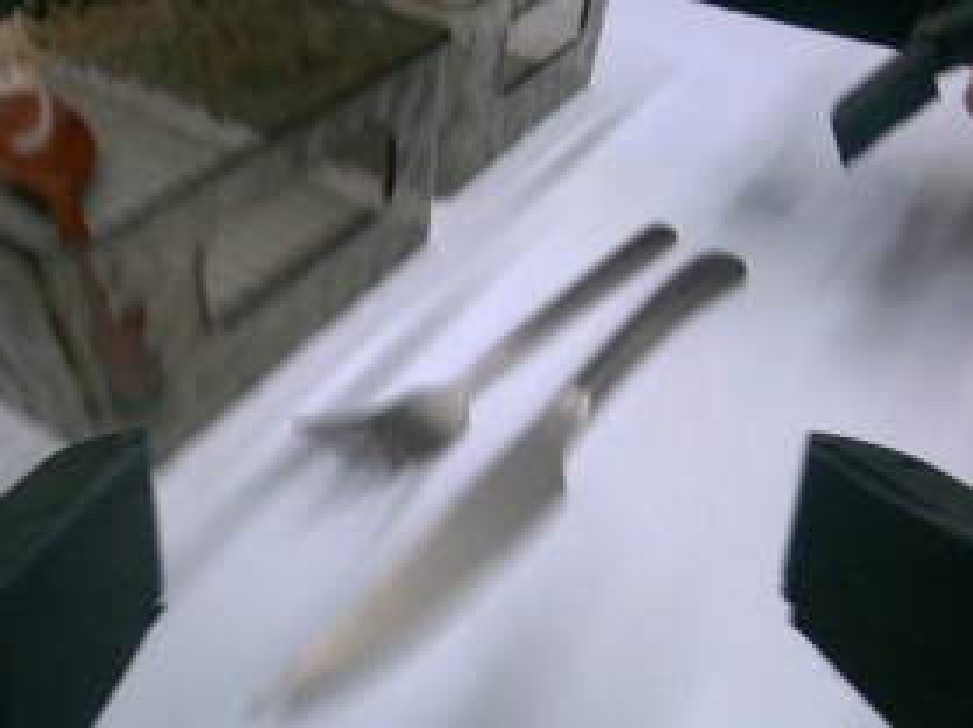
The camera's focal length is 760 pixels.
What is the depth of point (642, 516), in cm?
21.1
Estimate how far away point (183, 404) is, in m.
0.208
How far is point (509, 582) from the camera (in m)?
0.194
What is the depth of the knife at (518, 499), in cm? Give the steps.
True size ≈ 1.8 cm
Edge pixels: (489, 470), (536, 517)
Apparent size = √((536 - 489)² + (517 - 470)²) = 66 px
Depth = focal length · true size / apparent size = 760 · 1.8 / 66 = 20.7 cm
